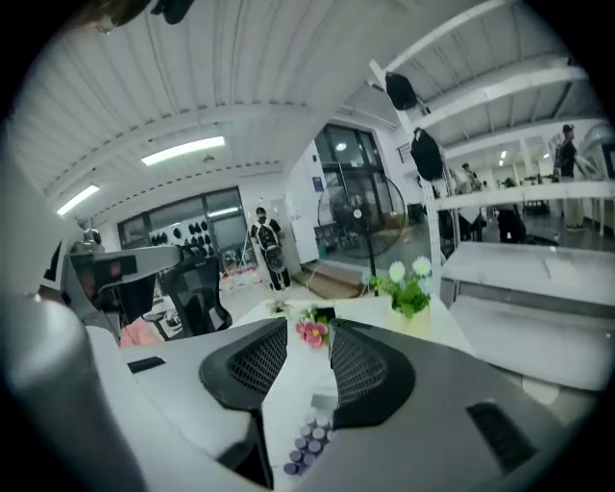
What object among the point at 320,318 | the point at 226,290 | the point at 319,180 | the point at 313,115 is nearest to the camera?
the point at 320,318

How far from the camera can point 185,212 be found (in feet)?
9.421

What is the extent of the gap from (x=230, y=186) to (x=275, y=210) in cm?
136.1

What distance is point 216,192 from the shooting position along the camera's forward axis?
3.172 meters

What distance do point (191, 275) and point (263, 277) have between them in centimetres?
227.8

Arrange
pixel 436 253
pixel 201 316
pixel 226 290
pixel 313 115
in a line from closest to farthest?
1. pixel 436 253
2. pixel 201 316
3. pixel 313 115
4. pixel 226 290

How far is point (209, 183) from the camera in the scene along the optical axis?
9.362ft

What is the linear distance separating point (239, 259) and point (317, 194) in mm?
2719

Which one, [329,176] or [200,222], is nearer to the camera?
[200,222]

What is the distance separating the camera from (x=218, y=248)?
3.205 metres

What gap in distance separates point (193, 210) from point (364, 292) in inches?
158.58

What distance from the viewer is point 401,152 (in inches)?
215.53

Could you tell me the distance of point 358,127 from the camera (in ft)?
16.355

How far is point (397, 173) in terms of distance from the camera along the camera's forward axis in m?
5.503

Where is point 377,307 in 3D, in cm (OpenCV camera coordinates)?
(20.7, 18.2, 39.9)

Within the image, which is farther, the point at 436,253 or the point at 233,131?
the point at 233,131

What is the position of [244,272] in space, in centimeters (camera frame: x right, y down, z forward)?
(-143.9, 54.2, 305.2)

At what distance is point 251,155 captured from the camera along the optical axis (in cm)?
270.6

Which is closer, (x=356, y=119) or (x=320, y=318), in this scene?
(x=320, y=318)

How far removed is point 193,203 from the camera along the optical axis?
294.3 cm

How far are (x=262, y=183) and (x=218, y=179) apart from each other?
1.076 m

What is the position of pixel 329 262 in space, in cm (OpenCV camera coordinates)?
(42.7, 31.4, 306.0)

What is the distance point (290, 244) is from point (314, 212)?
119.6 centimetres
